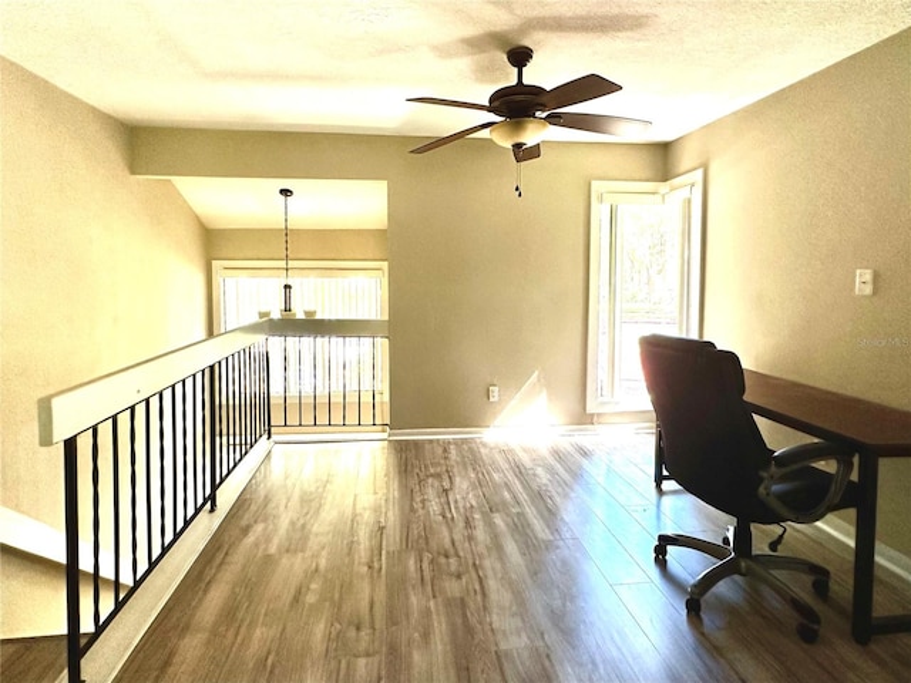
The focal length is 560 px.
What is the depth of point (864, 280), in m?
2.646
